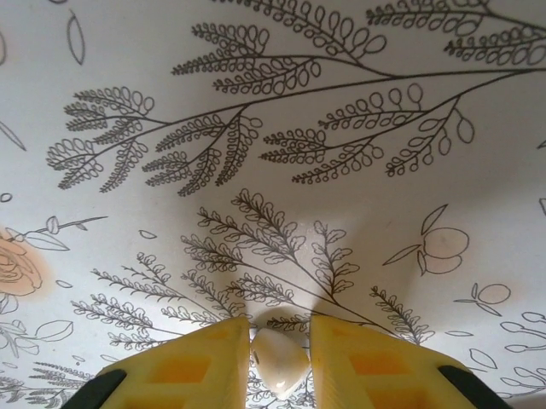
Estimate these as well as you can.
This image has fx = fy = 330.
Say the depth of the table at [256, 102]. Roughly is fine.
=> 6 cm
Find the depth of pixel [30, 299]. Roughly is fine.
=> 10 cm
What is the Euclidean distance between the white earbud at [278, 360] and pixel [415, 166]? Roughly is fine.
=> 6 cm
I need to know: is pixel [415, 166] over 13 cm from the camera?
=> no
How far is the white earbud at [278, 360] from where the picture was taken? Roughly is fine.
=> 9 cm
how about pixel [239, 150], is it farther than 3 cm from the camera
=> yes
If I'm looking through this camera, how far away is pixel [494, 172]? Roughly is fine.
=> 6 cm
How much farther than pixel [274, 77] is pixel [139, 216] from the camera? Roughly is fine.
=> 2 cm
